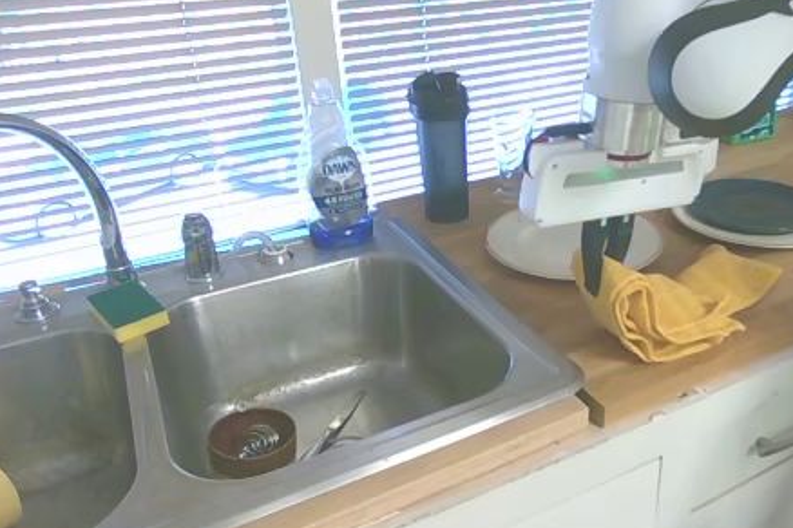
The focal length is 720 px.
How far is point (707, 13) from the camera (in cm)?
53.6
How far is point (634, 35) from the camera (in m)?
0.629
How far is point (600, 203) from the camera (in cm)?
71.9
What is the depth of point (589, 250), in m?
0.766
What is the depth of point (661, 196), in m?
0.748
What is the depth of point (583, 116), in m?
0.690
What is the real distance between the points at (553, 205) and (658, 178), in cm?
12.2
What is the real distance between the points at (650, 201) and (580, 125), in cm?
11.6
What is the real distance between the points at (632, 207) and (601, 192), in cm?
4.6
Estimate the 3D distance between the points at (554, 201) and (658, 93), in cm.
16.6
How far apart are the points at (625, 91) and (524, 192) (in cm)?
13.7
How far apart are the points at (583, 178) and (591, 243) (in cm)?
8.7
